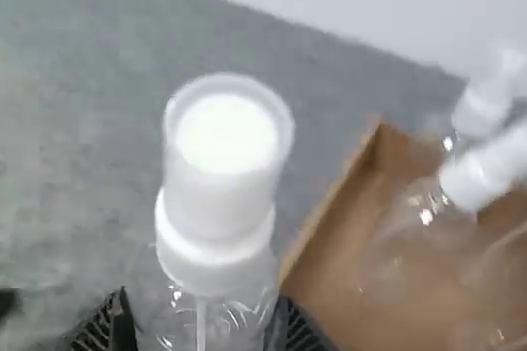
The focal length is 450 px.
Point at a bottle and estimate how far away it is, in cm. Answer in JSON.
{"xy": [429, 224], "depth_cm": 29.2}
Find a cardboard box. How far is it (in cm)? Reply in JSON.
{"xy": [396, 344], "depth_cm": 32.9}
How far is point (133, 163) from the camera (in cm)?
39.6
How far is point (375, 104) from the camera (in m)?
0.455
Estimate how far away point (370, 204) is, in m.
0.393
